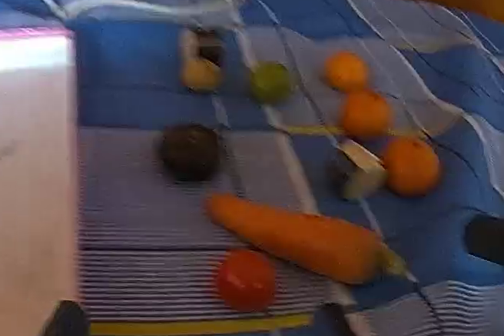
will need to grip the red tomato, how wide is it
I need it in m. Answer in JSON.

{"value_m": 0.027}

Depth to the red tomato, please. I need it in m. Answer in JSON.

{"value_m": 0.206}

